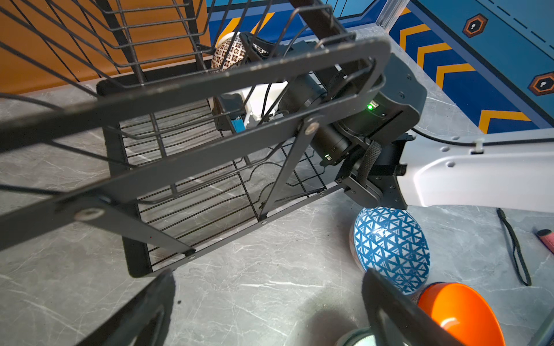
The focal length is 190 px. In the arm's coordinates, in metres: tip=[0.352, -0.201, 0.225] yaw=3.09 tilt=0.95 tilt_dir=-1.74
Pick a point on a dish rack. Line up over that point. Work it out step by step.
Dish rack: at (218, 202)
Where the gripper would land: (245, 277)
Error right in the image ≈ -0.048 m
Error up in the image ≈ 0.102 m
Image right, in the arm's axes = (cos(yaw), sin(yaw)) = (cos(3.09), sin(3.09)) = (-0.999, 0.052)
Image up, in the arm's axes = (-sin(yaw), cos(yaw)) = (-0.052, -0.999)
Move = error right × image right + error up × image up = -0.048 × (-0.999, 0.052) + 0.102 × (-0.052, -0.999) = (0.043, -0.104) m
Target = tip + move = (0.352, -0.201) + (0.043, -0.104) = (0.395, -0.305) m
Length of the move = √(0.043² + (-0.104)²) = 0.113 m
Lined up before moving (within 0.02 m)? 0.113 ≥ 0.02, so no
